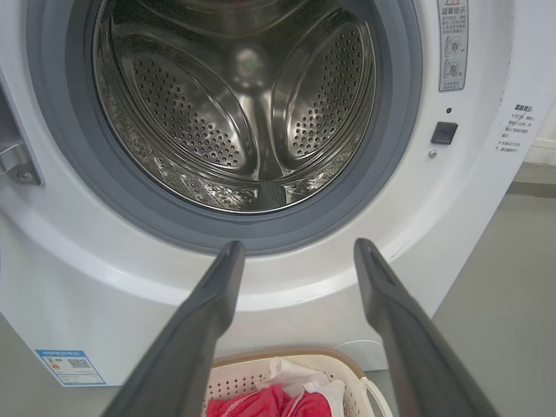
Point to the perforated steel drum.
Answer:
(240, 103)

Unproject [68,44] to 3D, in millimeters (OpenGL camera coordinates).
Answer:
(-170, 133, -237)

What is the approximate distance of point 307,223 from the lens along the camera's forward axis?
367mm

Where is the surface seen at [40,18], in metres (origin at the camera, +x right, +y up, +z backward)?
(-0.175, 0.140, -0.214)

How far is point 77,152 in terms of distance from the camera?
27.6 centimetres

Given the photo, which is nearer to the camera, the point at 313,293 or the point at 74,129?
the point at 74,129

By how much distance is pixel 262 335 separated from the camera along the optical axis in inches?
17.21

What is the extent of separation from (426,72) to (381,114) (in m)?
0.05

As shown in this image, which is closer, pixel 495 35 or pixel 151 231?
pixel 495 35

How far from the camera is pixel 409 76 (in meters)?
0.25

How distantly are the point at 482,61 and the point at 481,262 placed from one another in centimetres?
88.6

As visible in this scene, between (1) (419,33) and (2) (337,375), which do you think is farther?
(2) (337,375)

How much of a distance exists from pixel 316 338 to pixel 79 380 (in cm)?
37.4

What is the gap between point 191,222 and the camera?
355 mm

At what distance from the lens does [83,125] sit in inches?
10.56

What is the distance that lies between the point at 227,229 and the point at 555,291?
1.09 m

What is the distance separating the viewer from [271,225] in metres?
0.37

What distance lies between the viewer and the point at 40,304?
341 mm
